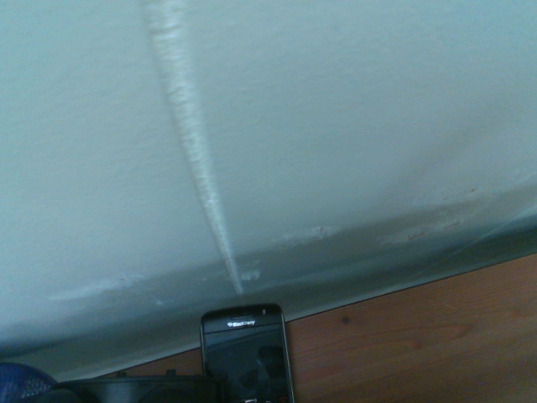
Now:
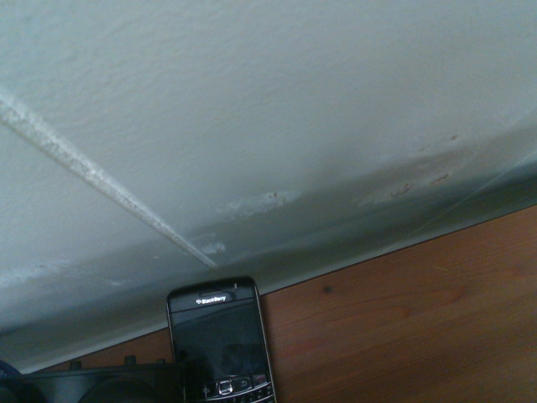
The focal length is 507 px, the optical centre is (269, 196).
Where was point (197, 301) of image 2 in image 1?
[228, 324]
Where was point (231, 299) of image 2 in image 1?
[259, 323]
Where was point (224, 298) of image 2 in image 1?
[253, 322]
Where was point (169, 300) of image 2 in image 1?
[203, 322]
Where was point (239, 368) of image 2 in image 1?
[264, 388]
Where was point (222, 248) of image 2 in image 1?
[257, 276]
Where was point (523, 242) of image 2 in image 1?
[523, 286]
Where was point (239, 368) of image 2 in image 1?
[264, 389]
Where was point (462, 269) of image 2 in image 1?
[468, 307]
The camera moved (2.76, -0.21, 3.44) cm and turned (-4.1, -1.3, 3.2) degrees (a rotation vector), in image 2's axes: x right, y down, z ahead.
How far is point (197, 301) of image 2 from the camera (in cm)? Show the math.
Same point in image 1: (228, 324)
Lens distortion: small
Without the rotation = (228, 324) rotated by (4.1, 1.3, -3.2) degrees = (246, 288)
Shift in x = 246 - 197 = 49 px
Pixels from centre = 246 - 269 = -23 px
Depth = (focal length × move right - pixels from centre × move ahead) / shift = (507 × 2.76 - (-23) × 3.44) / 49 = (1399.32 - (-79.12)) / 49 = 1478.44 / 49 = 30.2 cm
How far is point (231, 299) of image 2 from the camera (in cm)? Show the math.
Same point in image 1: (259, 323)
Lens distortion: small
Without the rotation = (259, 323) rotated by (4.1, 1.3, -3.2) degrees = (277, 285)
Shift in x = 277 - 231 = 46 px
Pixels from centre = 277 - 269 = 8 px
Depth = (focal length × move right - pixels from centre × move ahead) / shift = (507 × 2.76 - 8 × 3.44) / 46 = (1399.32 - 27.52) / 46 = 1371.8 / 46 = 29.8 cm
